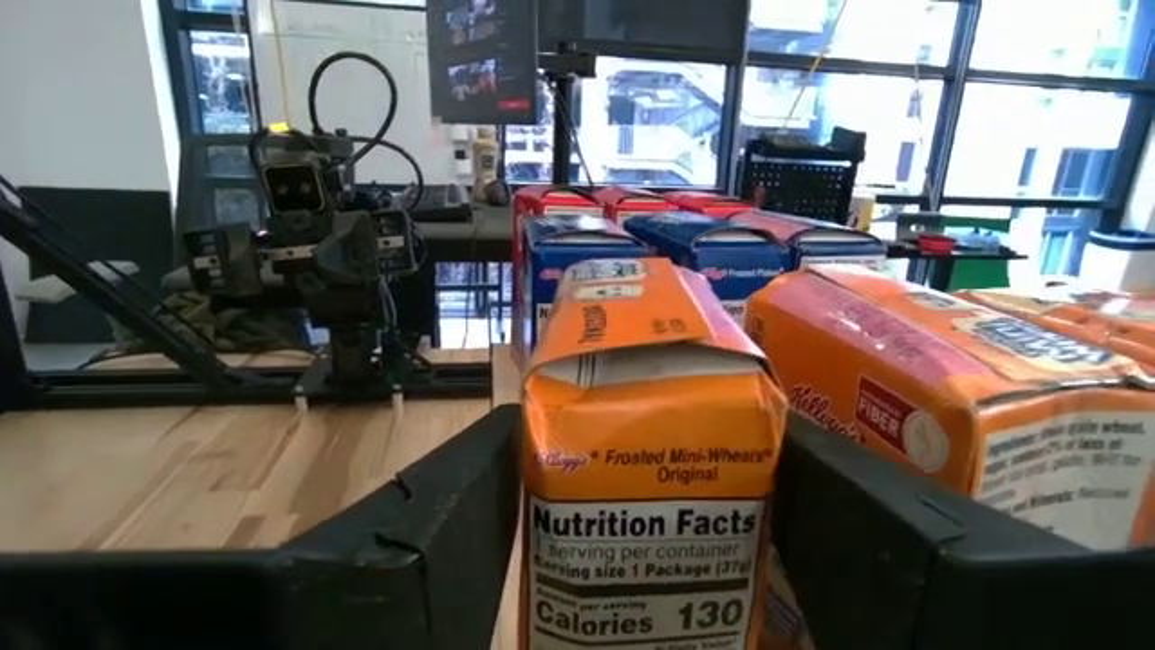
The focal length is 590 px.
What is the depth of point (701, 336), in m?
0.091
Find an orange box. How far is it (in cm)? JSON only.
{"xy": [646, 479], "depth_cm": 8.5}
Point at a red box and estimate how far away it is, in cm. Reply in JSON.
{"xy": [623, 201], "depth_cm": 34.9}
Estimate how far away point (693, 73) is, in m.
3.436
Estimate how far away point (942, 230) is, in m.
2.774
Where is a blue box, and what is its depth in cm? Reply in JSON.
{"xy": [735, 253], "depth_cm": 21.8}
